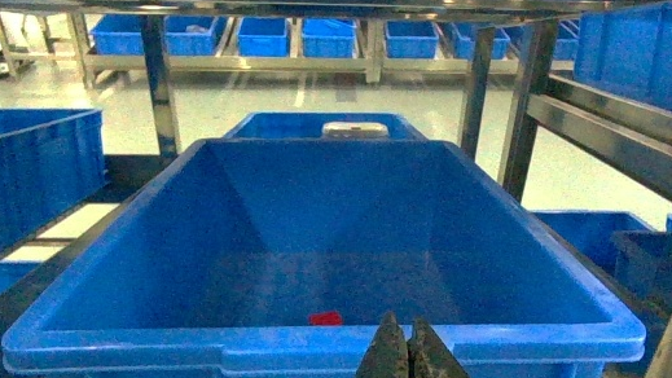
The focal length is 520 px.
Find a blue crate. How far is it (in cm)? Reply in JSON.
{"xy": [255, 236], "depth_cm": 75.2}
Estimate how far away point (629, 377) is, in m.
0.510
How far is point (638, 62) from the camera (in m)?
0.929
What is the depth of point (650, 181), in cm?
67.0
